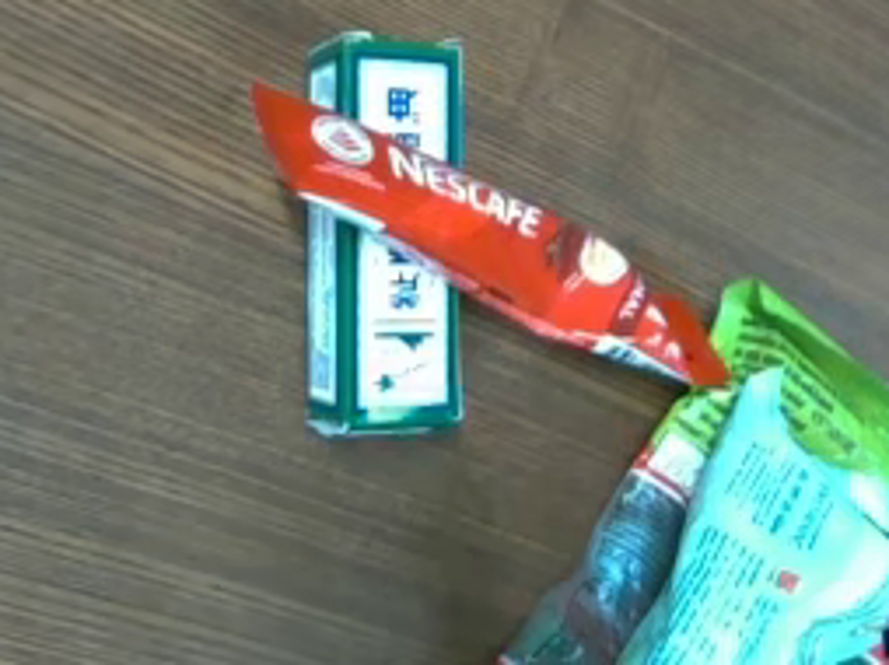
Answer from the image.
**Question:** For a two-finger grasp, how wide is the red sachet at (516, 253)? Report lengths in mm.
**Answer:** 25 mm

